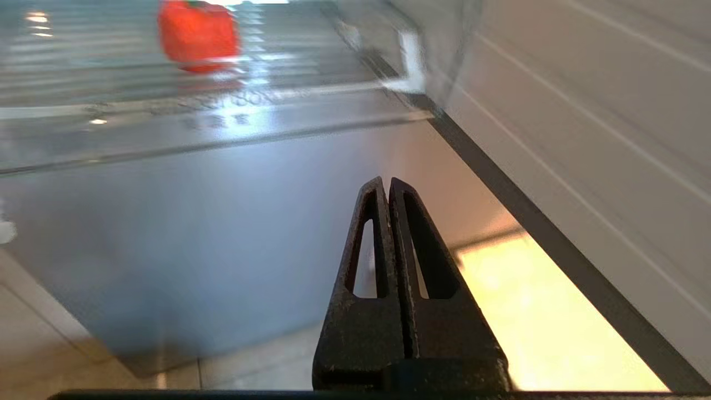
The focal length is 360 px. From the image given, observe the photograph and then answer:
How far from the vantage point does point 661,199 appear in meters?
0.221

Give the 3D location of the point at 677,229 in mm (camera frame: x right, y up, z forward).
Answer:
(198, -18, 217)

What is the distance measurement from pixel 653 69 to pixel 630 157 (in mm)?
54

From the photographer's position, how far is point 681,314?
0.229 metres

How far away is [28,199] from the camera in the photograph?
45.2cm

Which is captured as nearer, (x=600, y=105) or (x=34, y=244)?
(x=600, y=105)

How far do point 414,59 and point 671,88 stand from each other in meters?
0.246

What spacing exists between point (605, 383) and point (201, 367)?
1138 mm

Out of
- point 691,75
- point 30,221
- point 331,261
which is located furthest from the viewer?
point 331,261

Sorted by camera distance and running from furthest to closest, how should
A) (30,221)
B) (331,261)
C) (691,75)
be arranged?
1. (331,261)
2. (30,221)
3. (691,75)

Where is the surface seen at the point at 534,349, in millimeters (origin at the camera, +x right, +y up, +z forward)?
(548, -457, 1087)

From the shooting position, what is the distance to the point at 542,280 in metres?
1.280

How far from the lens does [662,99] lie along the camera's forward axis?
0.676 feet

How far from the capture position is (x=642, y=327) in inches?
10.07

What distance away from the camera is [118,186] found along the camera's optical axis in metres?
0.487

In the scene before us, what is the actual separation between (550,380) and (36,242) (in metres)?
1.231

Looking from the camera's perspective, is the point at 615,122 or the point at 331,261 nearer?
the point at 615,122

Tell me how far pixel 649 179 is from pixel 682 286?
7.1 centimetres

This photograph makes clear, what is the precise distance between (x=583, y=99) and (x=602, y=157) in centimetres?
4.3

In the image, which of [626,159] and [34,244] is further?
[34,244]

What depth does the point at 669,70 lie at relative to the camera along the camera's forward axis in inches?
7.84

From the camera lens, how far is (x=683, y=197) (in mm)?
210

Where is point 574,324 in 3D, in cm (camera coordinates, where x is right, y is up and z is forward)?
(72.1, -40.8, 117.0)
